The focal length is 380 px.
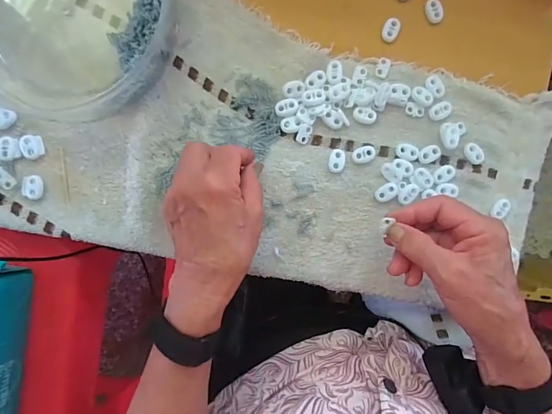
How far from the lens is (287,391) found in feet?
1.155

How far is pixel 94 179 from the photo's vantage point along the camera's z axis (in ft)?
1.206

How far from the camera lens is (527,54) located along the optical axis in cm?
37.7

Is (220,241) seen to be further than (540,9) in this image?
No

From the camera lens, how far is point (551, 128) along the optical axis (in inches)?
15.02

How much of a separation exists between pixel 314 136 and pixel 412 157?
9.7 cm

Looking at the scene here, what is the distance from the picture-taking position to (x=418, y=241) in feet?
0.972

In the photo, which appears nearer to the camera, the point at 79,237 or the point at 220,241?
the point at 220,241

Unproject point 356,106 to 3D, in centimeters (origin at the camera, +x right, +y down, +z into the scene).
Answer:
(7.8, -9.6, 36.5)

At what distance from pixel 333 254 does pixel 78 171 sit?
10.01 inches

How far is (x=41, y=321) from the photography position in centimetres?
41.7

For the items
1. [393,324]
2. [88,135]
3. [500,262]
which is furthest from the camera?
[393,324]

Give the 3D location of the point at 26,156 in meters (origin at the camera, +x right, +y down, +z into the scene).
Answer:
(-0.228, -0.046, 0.362)

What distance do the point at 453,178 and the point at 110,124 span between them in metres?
0.330

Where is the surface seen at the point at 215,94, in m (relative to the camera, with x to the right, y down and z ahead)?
(-0.057, -0.107, 0.369)

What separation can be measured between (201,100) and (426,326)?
13.17 inches

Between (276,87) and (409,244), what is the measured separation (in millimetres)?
189

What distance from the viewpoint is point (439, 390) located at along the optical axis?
341mm

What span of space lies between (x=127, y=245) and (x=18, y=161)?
12.6 cm

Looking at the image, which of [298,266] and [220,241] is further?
[298,266]

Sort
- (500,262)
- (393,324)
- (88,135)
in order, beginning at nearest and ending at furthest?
(500,262) < (88,135) < (393,324)

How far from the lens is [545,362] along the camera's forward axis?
0.284 m

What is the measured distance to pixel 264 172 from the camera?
1.210 feet
